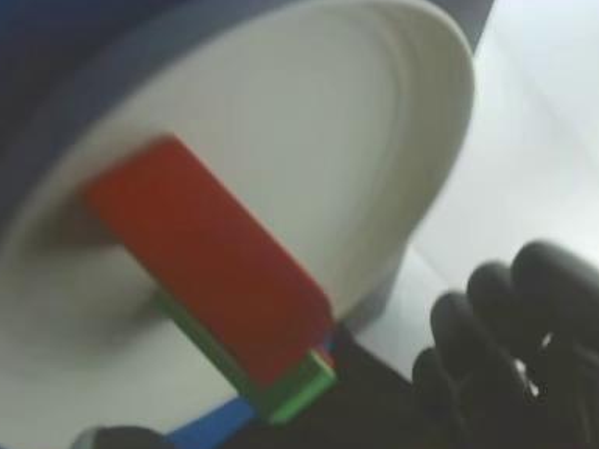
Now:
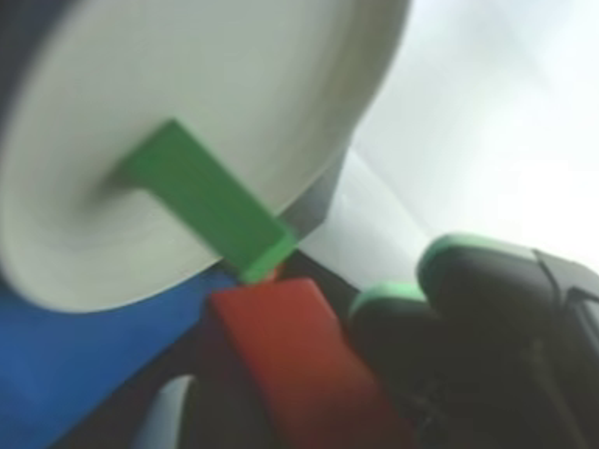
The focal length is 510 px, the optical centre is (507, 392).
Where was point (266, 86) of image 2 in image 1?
[313, 210]
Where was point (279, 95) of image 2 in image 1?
[327, 217]
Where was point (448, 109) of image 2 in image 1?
[510, 214]
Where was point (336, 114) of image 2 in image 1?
[389, 232]
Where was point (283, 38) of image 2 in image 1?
[331, 163]
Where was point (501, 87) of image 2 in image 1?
[567, 194]
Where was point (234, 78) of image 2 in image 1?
[276, 206]
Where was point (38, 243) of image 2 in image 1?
[38, 401]
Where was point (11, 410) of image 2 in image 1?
out of view
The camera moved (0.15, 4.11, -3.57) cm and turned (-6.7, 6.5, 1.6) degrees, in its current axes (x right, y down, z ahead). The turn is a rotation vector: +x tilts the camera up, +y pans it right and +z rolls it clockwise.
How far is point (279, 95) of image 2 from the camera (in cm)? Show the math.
Match in image 1: (327, 217)
Lens distortion: small
With the camera's turn undone = (327, 217) rotated by (6.7, -6.5, -1.6) degrees = (241, 143)
Parallax in y = 143 − 95 = 48 px
Pixels from centre = 143 − 392 = -249 px
Depth = (focal length × move down − pixels from centre × move ahead) ÷ parallax = (510 × 4.11 − (-249) × (-3.57)) ÷ 48 = (2096.1 − 888.93) ÷ 48 = 1207.17 ÷ 48 = 25.1 cm
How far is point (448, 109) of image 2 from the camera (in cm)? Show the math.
Match in image 1: (510, 214)
Lens distortion: small
With the camera's turn undone = (510, 214) rotated by (6.7, -6.5, -1.6) degrees = (444, 143)
Parallax in y = 143 − 109 = 34 px
Pixels from centre = 143 − 392 = -249 px
Depth = (focal length × move down − pixels from centre × move ahead) ÷ parallax = (510 × 4.11 − (-249) × (-3.57)) ÷ 34 = (2096.1 − 888.93) ÷ 34 = 1207.17 ÷ 34 = 35.5 cm
